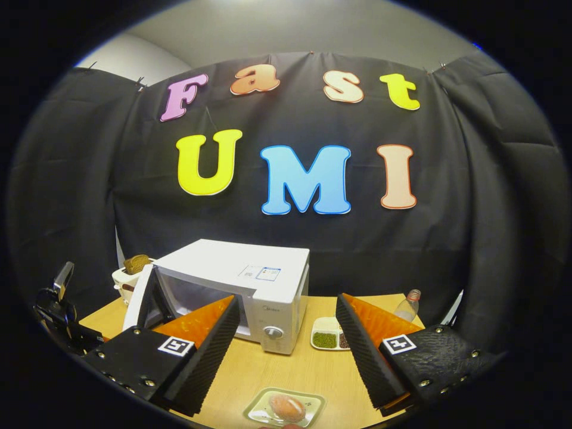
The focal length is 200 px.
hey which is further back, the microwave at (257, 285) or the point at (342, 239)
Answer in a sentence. When the microwave at (257, 285) and the point at (342, 239) are compared by camera distance, the farther is the point at (342, 239).
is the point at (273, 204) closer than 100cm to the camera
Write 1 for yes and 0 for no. 1
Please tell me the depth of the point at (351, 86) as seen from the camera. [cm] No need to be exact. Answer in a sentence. Looking through the camera, the point at (351, 86) is about 58cm away.
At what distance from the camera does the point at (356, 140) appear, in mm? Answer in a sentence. The estimated depth of the point at (356, 140) from the camera is 620mm.
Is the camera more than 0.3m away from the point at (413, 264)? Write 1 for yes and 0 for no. 1
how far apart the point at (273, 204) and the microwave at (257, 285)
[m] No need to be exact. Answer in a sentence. The vector from the point at (273, 204) to the microwave at (257, 285) has a length of 0.41m.
